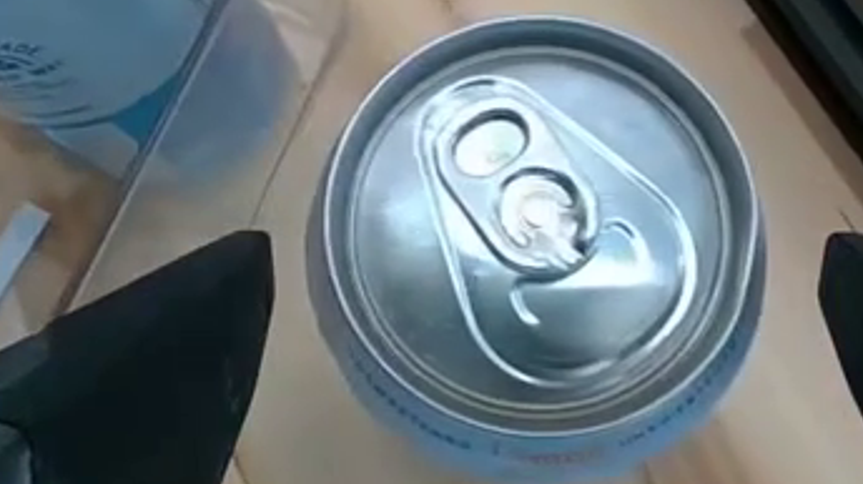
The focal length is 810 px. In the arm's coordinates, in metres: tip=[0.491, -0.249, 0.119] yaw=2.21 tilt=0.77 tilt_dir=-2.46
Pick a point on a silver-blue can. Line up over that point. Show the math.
Silver-blue can: pixel (540, 242)
Going straight down, the gripper lands at: (546, 266)
Gap right in the picture ≈ -0.001 m
Gap up in the picture ≈ 0.001 m
Picture right, in the arm's axes = (cos(yaw), sin(yaw)) = (cos(2.21), sin(2.21)) = (-0.597, 0.803)
Picture up, in the arm's axes = (-sin(yaw), cos(yaw)) = (-0.803, -0.597)
Move = gap right × picture right + gap up × picture up = -0.001 × (-0.597, 0.803) + 0.001 × (-0.803, -0.597) = (0.000, -0.001) m
New position = tip + move = (0.491, -0.249) + (0.000, -0.001) = (0.491, -0.250) m
Length of the move = √(0.000² + (-0.001)²) = 0.001 m
Lined up to begin with (within 0.02 m)? 0.001 < 0.02, so yes
